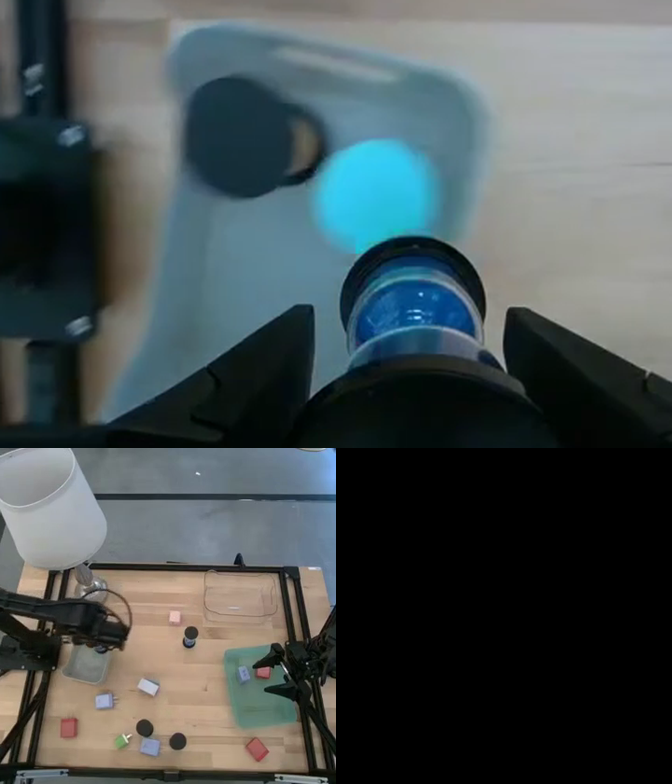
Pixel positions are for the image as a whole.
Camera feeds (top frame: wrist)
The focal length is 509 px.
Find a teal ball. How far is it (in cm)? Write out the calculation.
Location: (375, 193)
Opposite edges: (314, 211), (434, 174)
Span in the image = sqrt((434 - 314)**2 + (211 - 174)**2) = 126 px
Real span ~ 4.8 cm
Depth = focal length * real span / span in the image = 509 * 4.8 / 126 = 19.4 cm
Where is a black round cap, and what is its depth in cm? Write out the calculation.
Location: (239, 133)
Opposite edges: (217, 192), (277, 94)
Span in the image = sqrt((277 - 217)**2 + (192 - 94)**2) = 115 px
Real span ~ 4.3 cm
Depth = focal length * real span / span in the image = 509 * 4.3 / 115 = 19.0 cm
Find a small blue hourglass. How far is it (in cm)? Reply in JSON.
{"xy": [410, 289], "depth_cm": 10.9}
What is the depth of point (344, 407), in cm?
6.6
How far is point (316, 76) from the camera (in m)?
0.287
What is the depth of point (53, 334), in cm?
28.8
